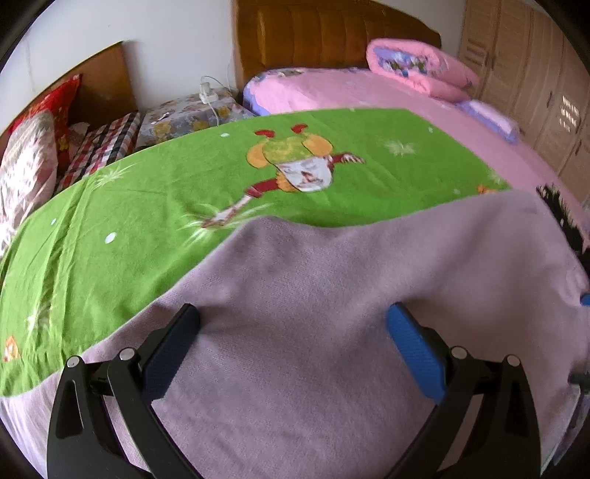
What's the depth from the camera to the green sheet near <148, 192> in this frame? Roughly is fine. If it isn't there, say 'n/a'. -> 184 mm.
